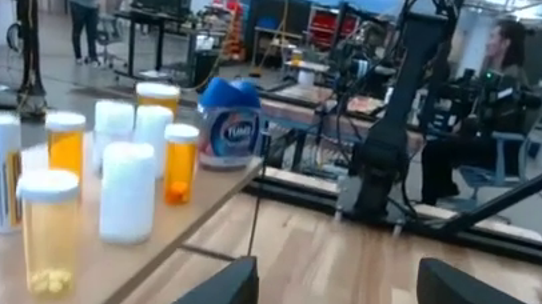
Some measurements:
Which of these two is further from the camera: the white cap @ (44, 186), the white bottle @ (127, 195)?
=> The white bottle
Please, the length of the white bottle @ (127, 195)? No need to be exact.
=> 7 centimeters
